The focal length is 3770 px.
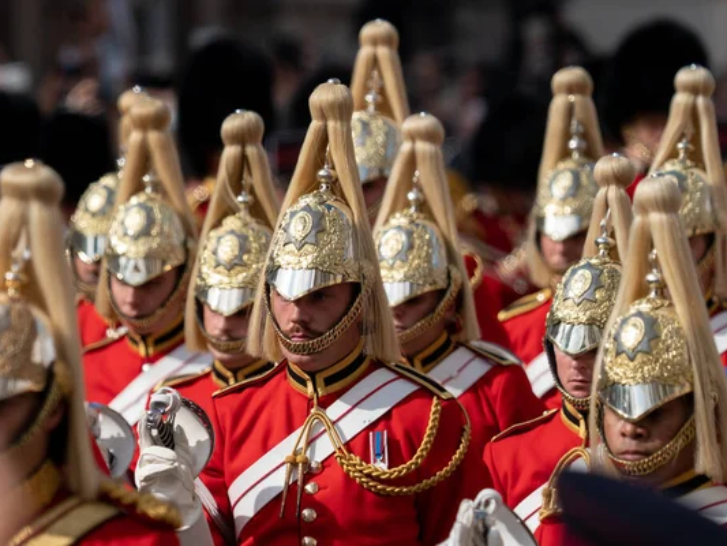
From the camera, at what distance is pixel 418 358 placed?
11782 mm

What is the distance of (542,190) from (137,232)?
1.95m

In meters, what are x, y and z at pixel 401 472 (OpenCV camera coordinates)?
(0.10, 0.51, 9.54)

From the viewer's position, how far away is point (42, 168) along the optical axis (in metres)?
7.59

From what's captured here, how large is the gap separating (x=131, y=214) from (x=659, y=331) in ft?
13.5

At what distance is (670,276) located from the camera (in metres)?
8.64

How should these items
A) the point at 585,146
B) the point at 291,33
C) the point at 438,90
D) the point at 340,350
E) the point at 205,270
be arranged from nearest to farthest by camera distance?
the point at 340,350, the point at 205,270, the point at 585,146, the point at 438,90, the point at 291,33

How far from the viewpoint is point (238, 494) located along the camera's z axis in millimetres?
9827

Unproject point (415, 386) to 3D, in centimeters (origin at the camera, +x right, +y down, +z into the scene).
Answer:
(14, 30, 992)

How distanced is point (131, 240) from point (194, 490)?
3532 millimetres

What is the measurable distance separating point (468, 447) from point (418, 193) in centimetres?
226

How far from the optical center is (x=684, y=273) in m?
8.63

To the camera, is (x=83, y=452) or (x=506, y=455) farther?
(x=506, y=455)

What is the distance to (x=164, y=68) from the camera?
30105mm

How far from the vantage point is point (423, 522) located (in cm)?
977

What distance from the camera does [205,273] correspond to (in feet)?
38.2

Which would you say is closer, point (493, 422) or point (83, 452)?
point (83, 452)

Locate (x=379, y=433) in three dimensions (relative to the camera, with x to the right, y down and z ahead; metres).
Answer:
(0.04, 0.41, 9.74)

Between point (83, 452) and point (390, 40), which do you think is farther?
point (390, 40)

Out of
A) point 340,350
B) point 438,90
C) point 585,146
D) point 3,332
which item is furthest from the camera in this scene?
point 438,90

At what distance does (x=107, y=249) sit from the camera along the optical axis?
40.7ft

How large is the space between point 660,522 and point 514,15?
82.8 ft

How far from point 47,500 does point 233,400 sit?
2395 millimetres
